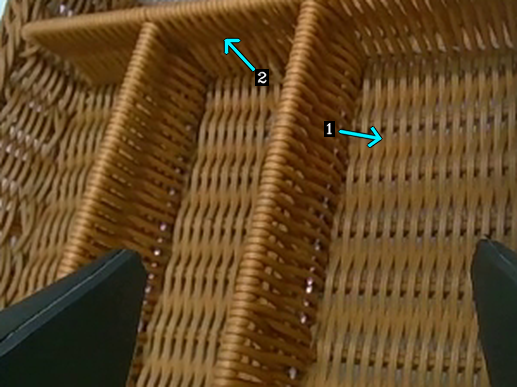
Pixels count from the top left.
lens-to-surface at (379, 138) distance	28.6 centimetres
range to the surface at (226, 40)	31.2 centimetres
